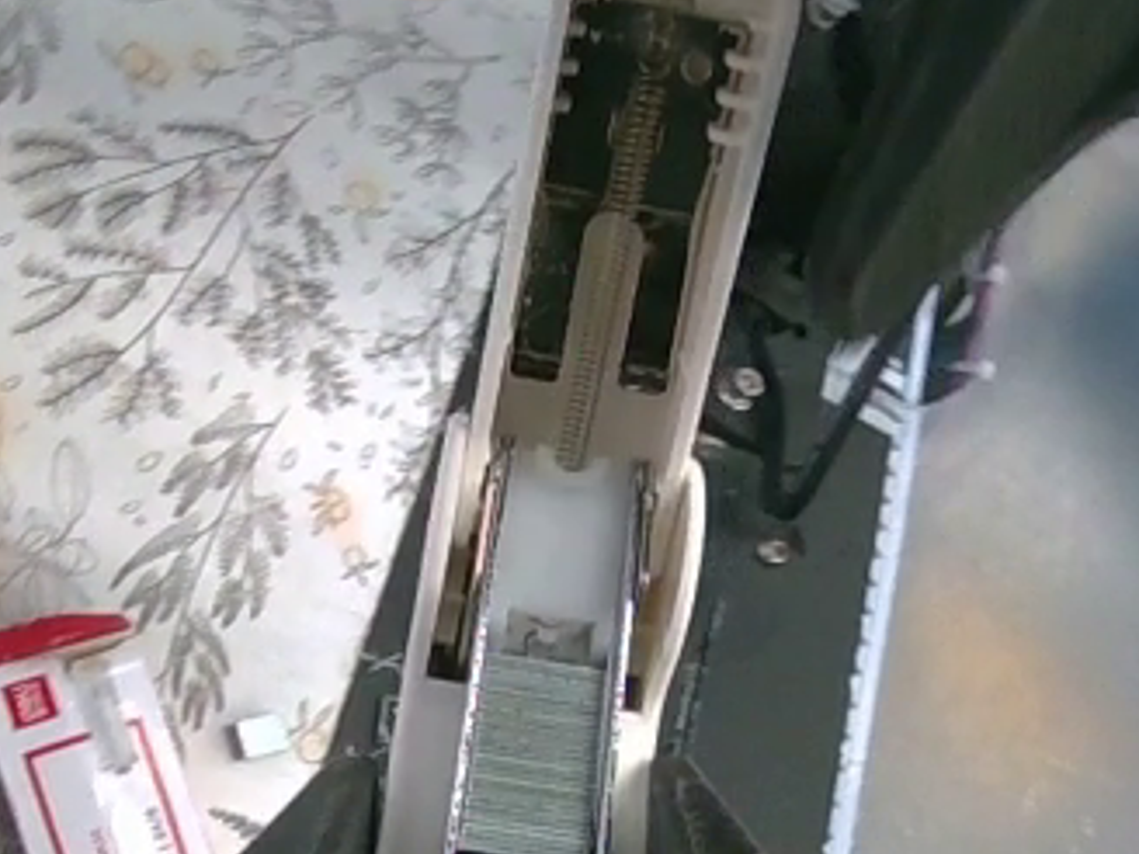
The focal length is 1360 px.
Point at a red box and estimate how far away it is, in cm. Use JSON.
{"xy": [92, 796], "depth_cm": 29.1}
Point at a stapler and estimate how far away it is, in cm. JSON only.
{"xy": [612, 206], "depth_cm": 12.6}
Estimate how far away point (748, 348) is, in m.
0.435
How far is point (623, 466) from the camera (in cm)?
13.8
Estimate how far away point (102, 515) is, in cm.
32.5
